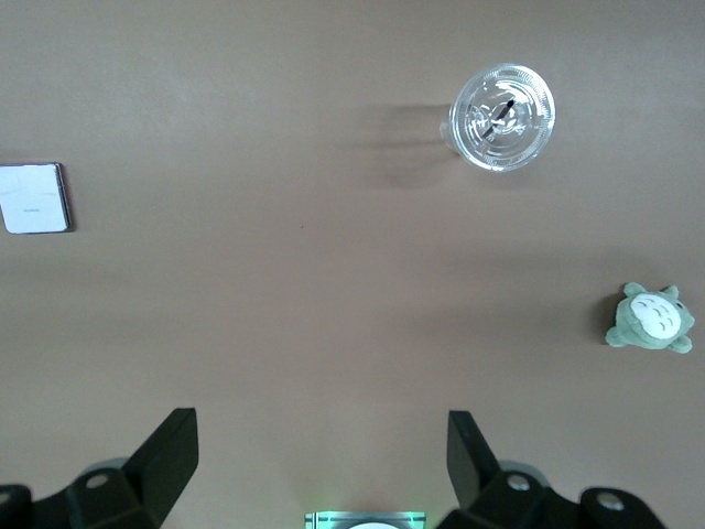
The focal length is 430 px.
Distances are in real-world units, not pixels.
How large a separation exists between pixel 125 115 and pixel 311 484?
1.954 ft

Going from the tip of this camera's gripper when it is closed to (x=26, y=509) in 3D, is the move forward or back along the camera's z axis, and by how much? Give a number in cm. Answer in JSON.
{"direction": "back", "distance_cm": 6.3}

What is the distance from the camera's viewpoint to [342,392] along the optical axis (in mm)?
633

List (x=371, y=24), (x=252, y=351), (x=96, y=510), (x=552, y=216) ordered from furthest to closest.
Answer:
(x=252, y=351)
(x=552, y=216)
(x=371, y=24)
(x=96, y=510)

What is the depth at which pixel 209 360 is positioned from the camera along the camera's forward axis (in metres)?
0.614

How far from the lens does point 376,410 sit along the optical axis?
64.2cm

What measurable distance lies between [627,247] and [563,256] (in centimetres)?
9.0

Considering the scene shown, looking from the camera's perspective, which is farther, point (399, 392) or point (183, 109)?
point (399, 392)

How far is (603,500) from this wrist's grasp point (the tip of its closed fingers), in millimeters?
96

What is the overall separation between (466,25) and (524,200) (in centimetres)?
22.9

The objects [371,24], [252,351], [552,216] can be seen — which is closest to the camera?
[371,24]

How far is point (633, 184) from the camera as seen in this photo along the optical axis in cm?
56.5

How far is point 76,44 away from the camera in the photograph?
0.505m

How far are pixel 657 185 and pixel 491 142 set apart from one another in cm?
31.1

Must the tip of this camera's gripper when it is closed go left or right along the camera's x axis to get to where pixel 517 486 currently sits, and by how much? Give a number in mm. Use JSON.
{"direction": "right", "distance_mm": 50}

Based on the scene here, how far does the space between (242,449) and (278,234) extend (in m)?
0.342

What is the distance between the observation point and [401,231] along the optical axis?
22.60 inches

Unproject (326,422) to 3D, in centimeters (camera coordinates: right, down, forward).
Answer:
(-4.3, 23.7, 64.5)

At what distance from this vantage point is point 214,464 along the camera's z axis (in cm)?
66.0

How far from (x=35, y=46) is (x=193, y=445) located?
0.583 m

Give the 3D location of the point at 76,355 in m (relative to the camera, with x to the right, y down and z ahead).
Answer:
(-0.400, 0.128, 0.607)

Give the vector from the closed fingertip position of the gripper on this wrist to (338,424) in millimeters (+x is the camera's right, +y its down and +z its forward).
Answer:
(-14, 181, 483)

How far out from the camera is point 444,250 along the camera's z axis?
58.2 centimetres

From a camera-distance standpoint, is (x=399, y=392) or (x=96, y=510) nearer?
(x=96, y=510)

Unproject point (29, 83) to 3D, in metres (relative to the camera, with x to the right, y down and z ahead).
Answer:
(-0.397, -0.223, 0.514)

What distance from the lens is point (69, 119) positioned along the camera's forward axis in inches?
20.71

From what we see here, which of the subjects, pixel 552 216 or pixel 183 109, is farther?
pixel 552 216
